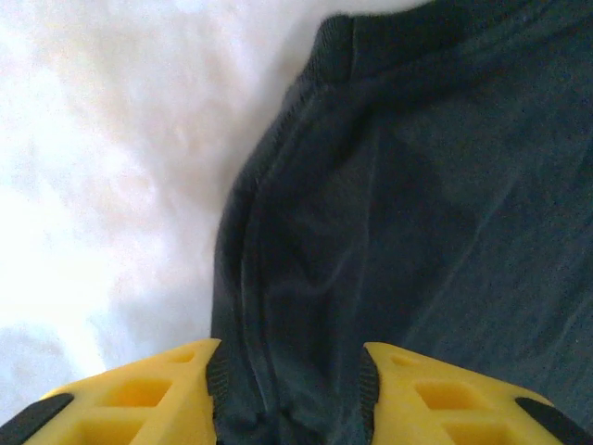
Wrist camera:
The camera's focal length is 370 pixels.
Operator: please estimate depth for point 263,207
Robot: Point 263,207 lies at roughly 0.147 m from the camera.
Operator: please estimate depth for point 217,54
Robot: Point 217,54 lies at roughly 0.119 m from the camera.
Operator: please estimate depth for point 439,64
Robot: Point 439,64 lies at roughly 0.151 m from the camera.
